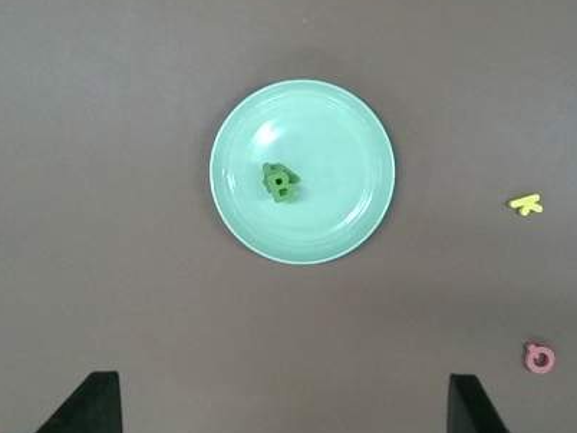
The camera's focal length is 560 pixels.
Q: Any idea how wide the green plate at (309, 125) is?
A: Roughly 19.9 cm
